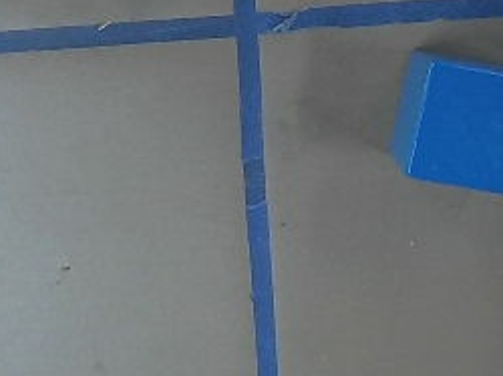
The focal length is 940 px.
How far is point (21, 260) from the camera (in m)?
0.45
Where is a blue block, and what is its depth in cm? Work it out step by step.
Position in the image: (467, 115)
Edges: (455, 184), (480, 64)
Span in the image = sqrt((480 - 455)^2 + (184 - 64)^2) = 123 px
Physical span: about 4.9 cm
Depth = focal length * physical span / span in the image = 940 * 4.9 / 123 = 37.4 cm
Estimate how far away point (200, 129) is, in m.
0.43
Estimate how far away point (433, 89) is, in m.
0.38
